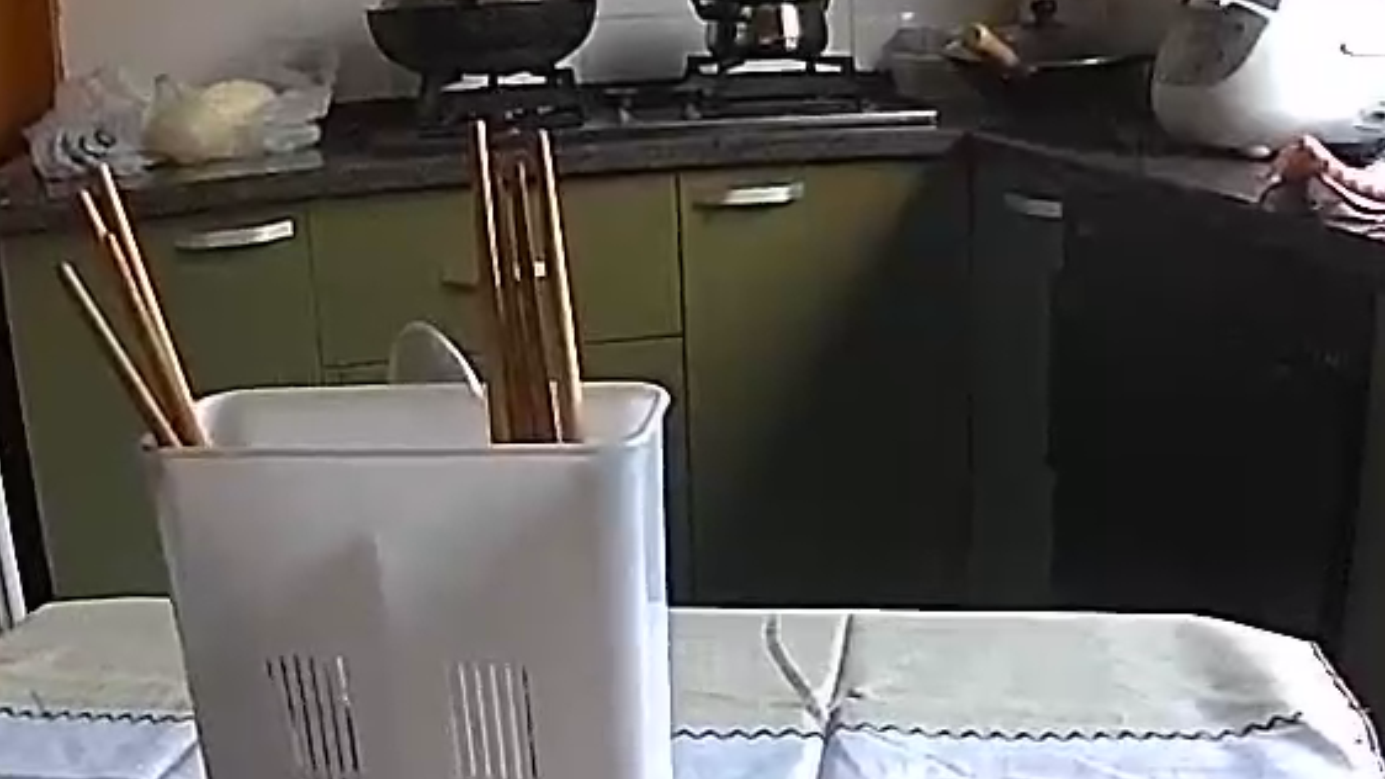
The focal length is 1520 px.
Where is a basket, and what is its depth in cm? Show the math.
Location: (417, 617)
Edges: (188, 669), (669, 663)
Size in the image = √((669 − 188)² + (669 − 663)²) = 481 px
Actual size ≈ 13.9 cm
Depth = focal length × actual size / size in the image = 1520 × 13.9 / 481 = 43.9 cm
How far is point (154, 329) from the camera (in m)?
0.403
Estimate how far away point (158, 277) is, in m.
1.820
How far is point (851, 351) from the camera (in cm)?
200.3
